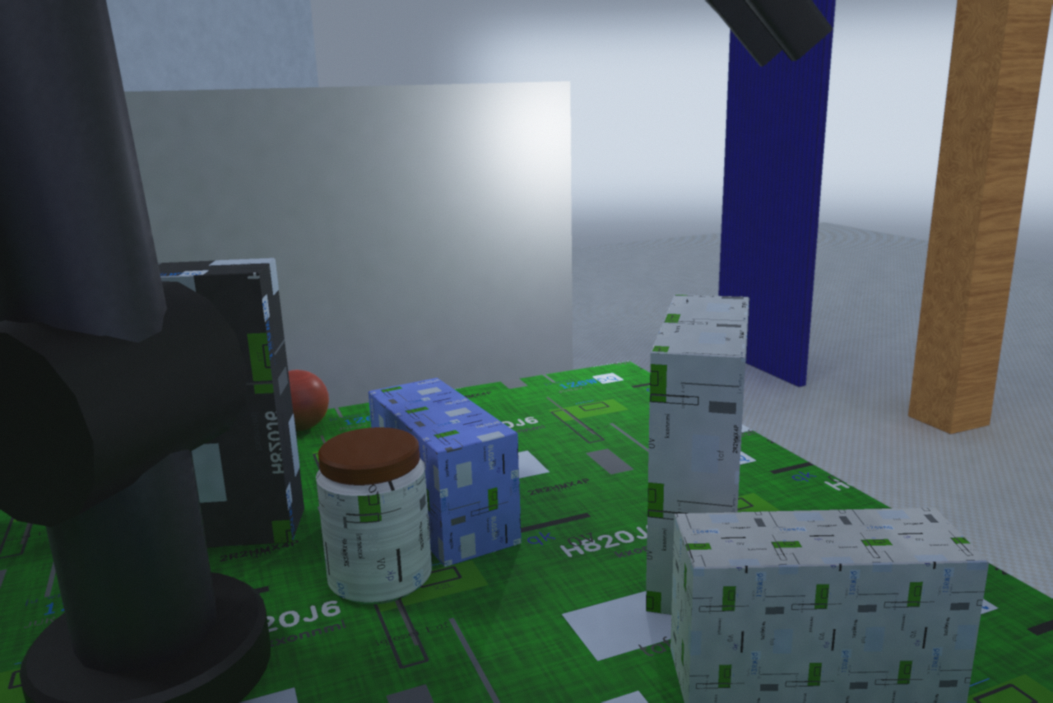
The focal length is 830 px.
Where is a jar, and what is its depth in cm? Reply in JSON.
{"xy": [373, 514], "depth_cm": 56.7}
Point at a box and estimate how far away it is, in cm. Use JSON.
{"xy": [458, 467], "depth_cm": 62.1}
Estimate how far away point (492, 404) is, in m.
0.970
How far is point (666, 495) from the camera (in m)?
0.546
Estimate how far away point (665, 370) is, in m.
0.521
